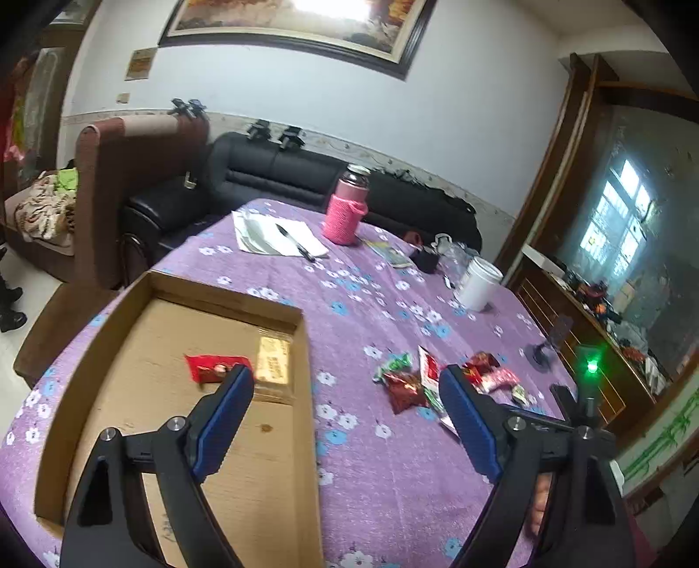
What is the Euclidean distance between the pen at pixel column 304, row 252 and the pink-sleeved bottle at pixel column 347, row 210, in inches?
5.6 inches or so.
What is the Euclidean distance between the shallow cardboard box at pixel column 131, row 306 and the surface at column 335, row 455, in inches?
10.3 inches or so.
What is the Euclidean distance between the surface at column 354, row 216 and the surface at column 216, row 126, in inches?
61.9 inches or so.
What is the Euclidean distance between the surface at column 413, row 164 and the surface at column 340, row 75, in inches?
30.7 inches or so.
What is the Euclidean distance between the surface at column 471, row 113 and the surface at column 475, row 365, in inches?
70.5 inches or so.
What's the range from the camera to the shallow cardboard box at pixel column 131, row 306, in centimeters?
Looks like 22.2 centimeters.
